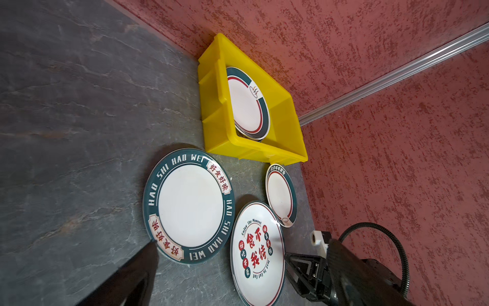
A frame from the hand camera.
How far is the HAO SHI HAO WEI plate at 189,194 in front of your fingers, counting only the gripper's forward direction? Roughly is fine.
about 182 mm

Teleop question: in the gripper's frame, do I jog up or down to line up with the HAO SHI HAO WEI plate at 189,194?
down

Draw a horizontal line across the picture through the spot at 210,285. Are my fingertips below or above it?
above

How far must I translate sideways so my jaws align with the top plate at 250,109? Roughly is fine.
right: 21 mm

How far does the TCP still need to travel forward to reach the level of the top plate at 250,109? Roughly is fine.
about 396 mm

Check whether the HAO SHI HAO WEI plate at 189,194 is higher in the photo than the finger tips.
yes

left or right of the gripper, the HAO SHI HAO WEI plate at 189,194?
left

